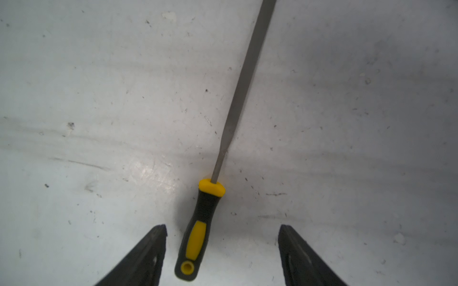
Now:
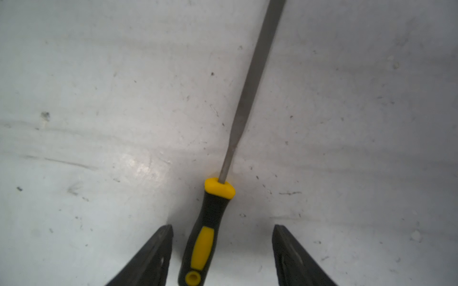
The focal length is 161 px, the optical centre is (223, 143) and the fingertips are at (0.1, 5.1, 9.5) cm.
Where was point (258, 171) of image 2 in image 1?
[247, 174]
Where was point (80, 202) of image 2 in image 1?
[94, 198]
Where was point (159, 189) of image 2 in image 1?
[161, 188]
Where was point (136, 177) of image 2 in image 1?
[142, 177]
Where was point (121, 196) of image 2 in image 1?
[128, 193]
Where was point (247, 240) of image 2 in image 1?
[238, 237]
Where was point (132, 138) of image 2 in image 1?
[139, 144]
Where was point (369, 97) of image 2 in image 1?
[345, 108]
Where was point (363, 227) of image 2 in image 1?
[346, 228]
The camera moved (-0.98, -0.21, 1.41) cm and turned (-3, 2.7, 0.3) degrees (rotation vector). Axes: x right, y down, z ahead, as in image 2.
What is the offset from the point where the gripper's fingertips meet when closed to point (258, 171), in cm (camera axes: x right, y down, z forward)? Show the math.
Match in image 1: (247, 174)
Lens distortion: small
With the camera's turn undone = (247, 174) rotated by (3, -2.7, -0.3) degrees = (239, 165)
Parallax in x = 239 - 258 = -19 px
Pixels from centre = 239 - 223 = 16 px
Depth = (focal length * move right - pixels from centre * move ahead) / parallax = (161 * (-0.98) - 16 * 1.41) / (-19) = (-157.78 - 22.56) / (-19) = -180.34 / (-19) = 9.5 cm
Right of the camera = (x - centre x) * depth / focal length = (258 - 223) * 9.5 / 161 = 2.1 cm
Down from the camera = (y - centre y) * depth / focal length = (171 - 143) * 9.5 / 161 = 1.7 cm
Offset = (right, down, depth) - fingertips = (2.1, 1.7, 9.5) - (0.1, 5.1, 9.5) = (2.0, -3.4, 0.0) cm
If I closed now, would that point be between the fingertips? no
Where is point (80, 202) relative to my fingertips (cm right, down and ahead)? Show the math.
Match in image 1: (94, 198)
Lens distortion: small
With the camera's turn undone = (94, 198) rotated by (3, -2.7, -0.3) degrees = (84, 191)
Parallax in y = 191 - 202 = -11 px
Pixels from centre = 191 - 143 = 48 px
Depth = (focal length * move down - pixels from centre * move ahead) / parallax = (161 * (-0.21) - 48 * 1.41) / (-11) = (-33.81 - 67.68) / (-11) = -101.49 / (-11) = 9.2 cm
Right of the camera ≈ -8.2 cm
Down from the camera ≈ 3.2 cm
Offset = (right, down, depth) - fingertips = (-8.2, 3.2, 9.2) - (0.1, 5.1, 9.5) = (-8.3, -1.9, -0.3) cm
If I closed now, would that point be between the fingertips? no
